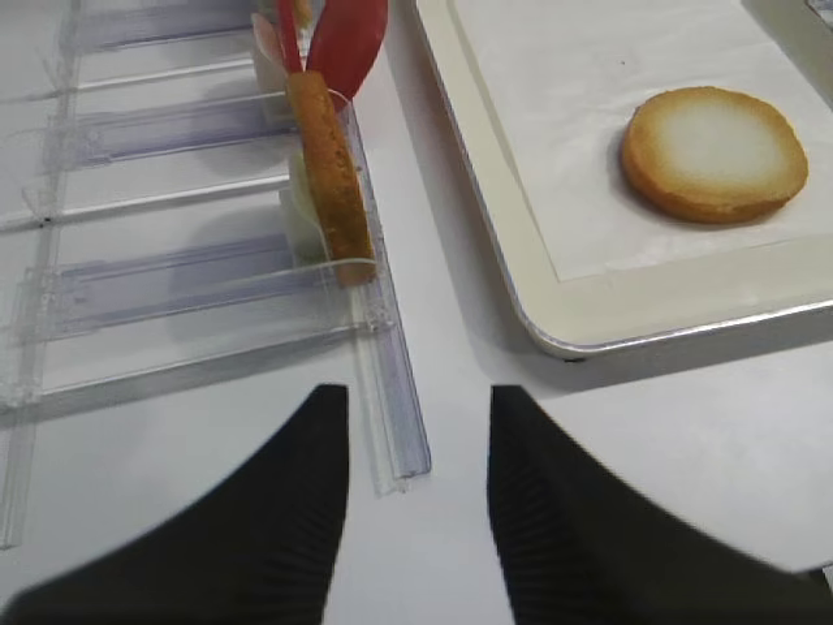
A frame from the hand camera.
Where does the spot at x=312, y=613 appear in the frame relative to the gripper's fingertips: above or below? Below
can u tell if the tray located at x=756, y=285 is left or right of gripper Right
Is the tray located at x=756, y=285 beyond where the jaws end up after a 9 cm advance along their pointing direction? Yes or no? Yes
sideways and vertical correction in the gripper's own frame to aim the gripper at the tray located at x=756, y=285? Right by 17.3 cm, then down by 5.0 cm
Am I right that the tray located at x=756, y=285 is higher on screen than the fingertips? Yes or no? Yes
